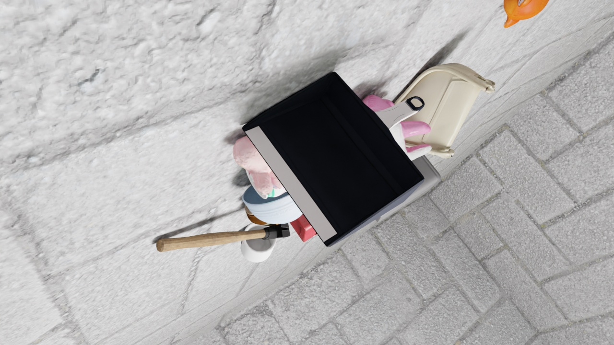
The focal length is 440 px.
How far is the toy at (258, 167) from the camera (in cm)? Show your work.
Edge pixels: (237, 139), (277, 196)
True span across the line of sight ≈ 11.6 cm
Apparent span = √((277 - 237)² + (196 - 139)²) = 70 px
Depth = focal length · true span / apparent span = 440 · 11.6 / 70 = 72.9 cm
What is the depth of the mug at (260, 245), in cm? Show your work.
Edge pixels: (257, 224), (257, 263)
True span across the line of sight ≈ 10.8 cm
Apparent span = 263 - 224 = 39 px
Depth = focal length · true span / apparent span = 440 · 10.8 / 39 = 121.8 cm
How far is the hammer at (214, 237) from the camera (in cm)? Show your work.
Edge pixels: (156, 246), (289, 230)
True span across the line of sight ≈ 29.4 cm
Apparent span = √((289 - 156)² + (246 - 230)²) = 134 px
Depth = focal length · true span / apparent span = 440 · 29.4 / 134 = 96.5 cm
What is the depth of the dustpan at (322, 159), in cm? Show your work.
Edge pixels: (292, 94), (378, 214)
True span across the line of sight ≈ 23.6 cm
Apparent span = √((378 - 292)² + (214 - 94)²) = 148 px
Depth = focal length · true span / apparent span = 440 · 23.6 / 148 = 70.2 cm
